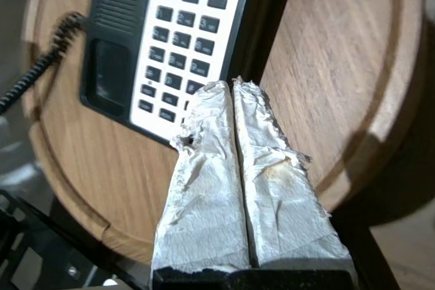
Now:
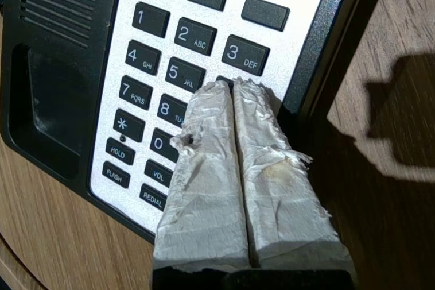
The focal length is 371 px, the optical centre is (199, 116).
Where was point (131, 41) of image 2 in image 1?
[154, 26]
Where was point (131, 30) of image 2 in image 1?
[154, 20]
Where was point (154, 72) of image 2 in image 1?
[166, 41]
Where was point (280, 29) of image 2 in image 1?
[224, 7]
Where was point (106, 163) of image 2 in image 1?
[140, 100]
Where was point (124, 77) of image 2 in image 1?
[151, 46]
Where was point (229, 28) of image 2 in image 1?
[201, 12]
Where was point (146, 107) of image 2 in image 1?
[162, 60]
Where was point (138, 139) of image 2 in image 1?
[158, 80]
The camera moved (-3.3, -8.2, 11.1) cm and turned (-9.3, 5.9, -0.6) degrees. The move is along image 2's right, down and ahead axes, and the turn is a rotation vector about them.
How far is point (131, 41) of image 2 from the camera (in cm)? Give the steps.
Same point in image 1: (154, 26)
Lens distortion: small
With the camera's turn undone = (154, 26) rotated by (9.3, -5.9, 0.6) degrees = (112, -44)
Parallax in y = -44 − 41 = -85 px
Pixels from centre = -44 − 116 = -160 px
Depth = (focal length × move down − pixels from centre × move ahead) ÷ parallax = (371 × (-8.2) − (-160) × 11.1) ÷ (-85) = (-3042.2 − (-1776)) ÷ (-85) = -1266.2 ÷ (-85) = 14.9 cm
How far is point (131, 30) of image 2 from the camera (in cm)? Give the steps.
Same point in image 1: (154, 20)
Lens distortion: small
With the camera's turn undone = (154, 20) rotated by (9.3, -5.9, 0.6) degrees = (112, -51)
Parallax in y = -51 − 30 = -81 px
Pixels from centre = -51 − 116 = -167 px
Depth = (focal length × move down − pixels from centre × move ahead) ÷ parallax = (371 × (-8.2) − (-167) × 11.1) ÷ (-81) = (-3042.2 − (-1853.7)) ÷ (-81) = -1188.5 ÷ (-81) = 14.7 cm
